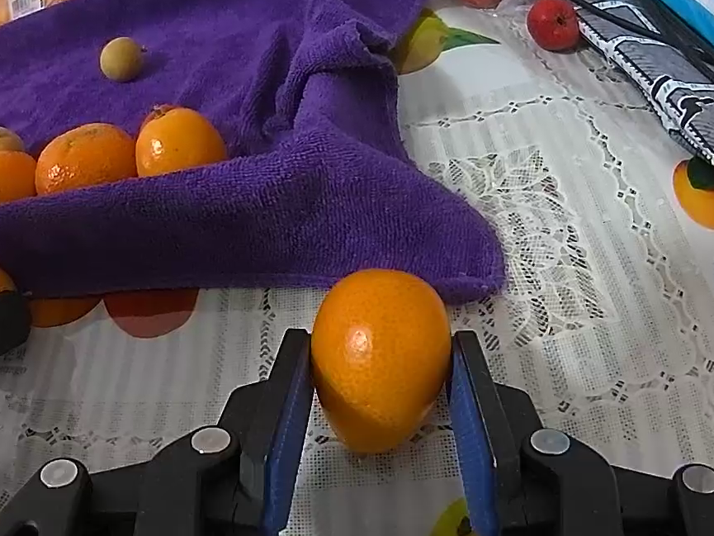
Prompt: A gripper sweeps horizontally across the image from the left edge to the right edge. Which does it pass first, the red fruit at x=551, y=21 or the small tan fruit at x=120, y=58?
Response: the small tan fruit

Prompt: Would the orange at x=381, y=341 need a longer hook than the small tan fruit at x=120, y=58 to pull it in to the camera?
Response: no

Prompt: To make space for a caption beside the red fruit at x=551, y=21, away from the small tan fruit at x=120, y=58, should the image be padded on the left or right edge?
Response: right

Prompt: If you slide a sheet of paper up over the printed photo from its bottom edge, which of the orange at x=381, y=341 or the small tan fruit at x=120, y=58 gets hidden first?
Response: the orange

